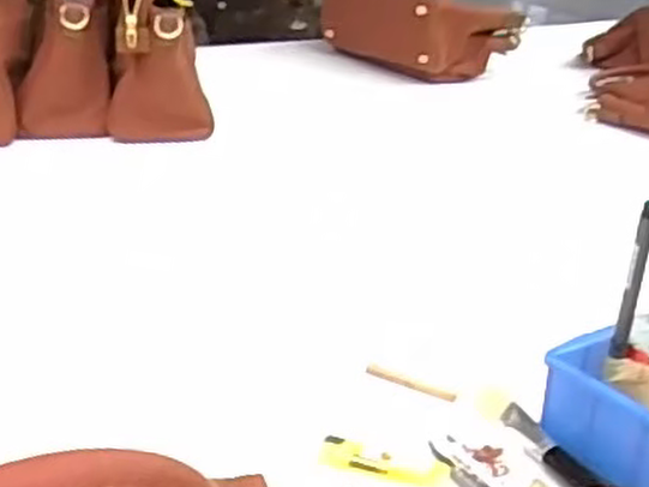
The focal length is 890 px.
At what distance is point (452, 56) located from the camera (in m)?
1.32

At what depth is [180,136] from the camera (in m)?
1.04

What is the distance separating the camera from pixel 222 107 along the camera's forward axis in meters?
1.18

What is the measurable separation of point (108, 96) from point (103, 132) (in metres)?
0.04

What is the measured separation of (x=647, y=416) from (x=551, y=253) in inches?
16.44

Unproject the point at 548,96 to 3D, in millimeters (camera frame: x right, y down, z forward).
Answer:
(333, -219, 1333)

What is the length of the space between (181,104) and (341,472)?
23.41 inches

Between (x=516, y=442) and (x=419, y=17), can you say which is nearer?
(x=516, y=442)

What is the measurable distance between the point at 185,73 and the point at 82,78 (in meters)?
0.11

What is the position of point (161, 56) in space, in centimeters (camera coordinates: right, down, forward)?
(-17.7, -20.2, 96.5)

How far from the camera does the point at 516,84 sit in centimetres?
135.8

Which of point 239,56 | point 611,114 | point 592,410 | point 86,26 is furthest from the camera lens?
point 239,56

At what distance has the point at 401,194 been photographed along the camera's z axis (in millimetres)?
1027

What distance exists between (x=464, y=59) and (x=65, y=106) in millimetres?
626

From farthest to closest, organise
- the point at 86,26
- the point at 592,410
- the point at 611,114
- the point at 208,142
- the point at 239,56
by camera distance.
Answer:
the point at 239,56, the point at 611,114, the point at 208,142, the point at 86,26, the point at 592,410

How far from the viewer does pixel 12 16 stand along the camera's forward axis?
3.087 ft

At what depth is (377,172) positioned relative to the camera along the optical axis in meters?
1.07

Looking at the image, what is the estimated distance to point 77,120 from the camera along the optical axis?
1.02m

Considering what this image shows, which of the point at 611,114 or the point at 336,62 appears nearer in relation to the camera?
the point at 611,114

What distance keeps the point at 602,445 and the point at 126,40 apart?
2.147 feet

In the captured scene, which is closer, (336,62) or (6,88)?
(6,88)

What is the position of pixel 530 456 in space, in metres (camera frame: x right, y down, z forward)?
(0.129, 0.133, 0.556)

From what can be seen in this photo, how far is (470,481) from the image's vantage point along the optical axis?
52.2cm
